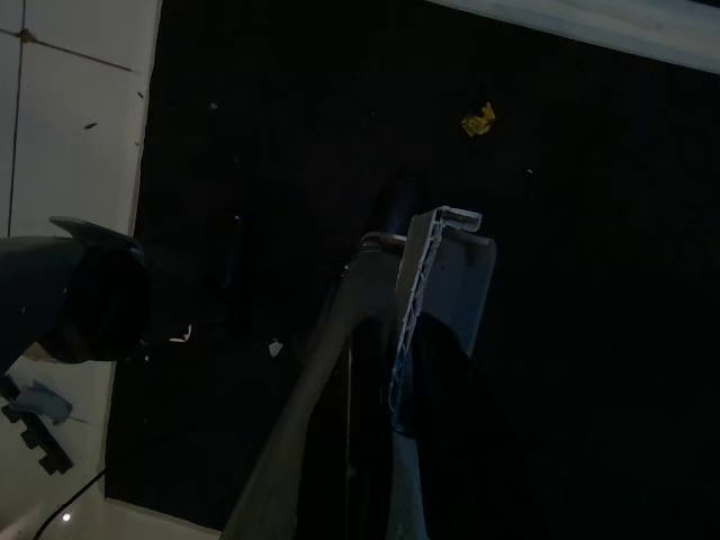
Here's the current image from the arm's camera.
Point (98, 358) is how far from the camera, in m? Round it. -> It's about 0.35 meters away.
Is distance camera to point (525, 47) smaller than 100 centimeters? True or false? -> True.
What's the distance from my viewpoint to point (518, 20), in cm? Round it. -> Roughly 56 centimeters.
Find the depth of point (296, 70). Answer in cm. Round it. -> That's 59 centimeters.
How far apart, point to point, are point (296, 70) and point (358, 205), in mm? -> My estimate is 195 millimeters.
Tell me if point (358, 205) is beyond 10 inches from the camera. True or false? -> True.
